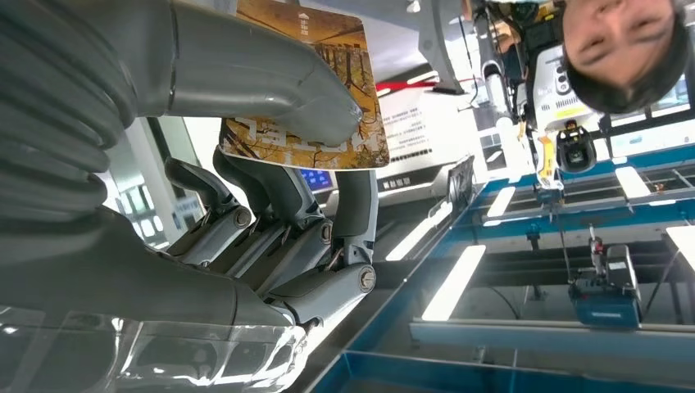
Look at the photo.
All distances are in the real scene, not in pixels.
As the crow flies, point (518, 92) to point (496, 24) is 0.39 metres.
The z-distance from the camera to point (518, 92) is 1.77 metres.
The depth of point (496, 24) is 1.83 metres.
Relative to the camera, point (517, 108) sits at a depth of 1.78 metres.
